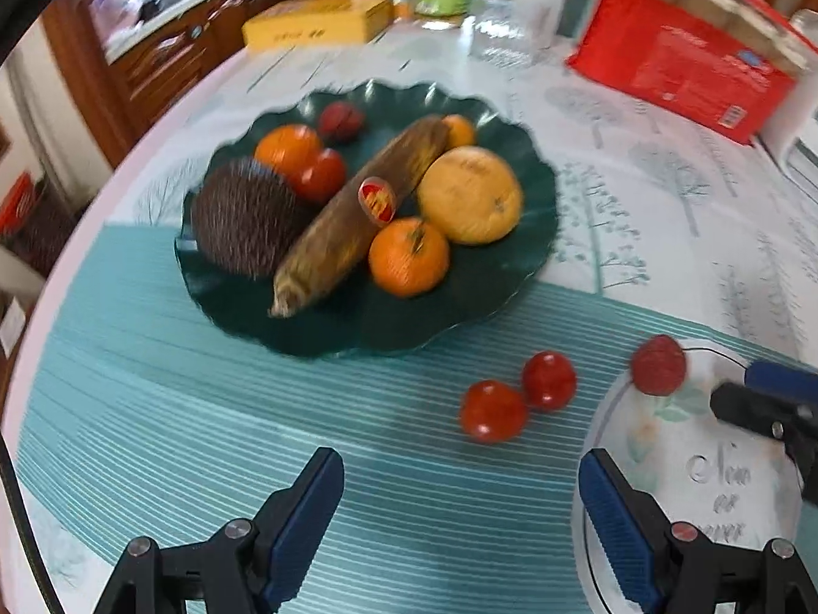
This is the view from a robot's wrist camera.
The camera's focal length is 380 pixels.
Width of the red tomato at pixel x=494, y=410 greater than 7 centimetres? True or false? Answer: false
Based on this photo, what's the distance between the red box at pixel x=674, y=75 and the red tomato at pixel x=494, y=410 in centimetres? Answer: 43.9 centimetres
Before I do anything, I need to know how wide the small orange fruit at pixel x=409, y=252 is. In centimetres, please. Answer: 3.9 centimetres
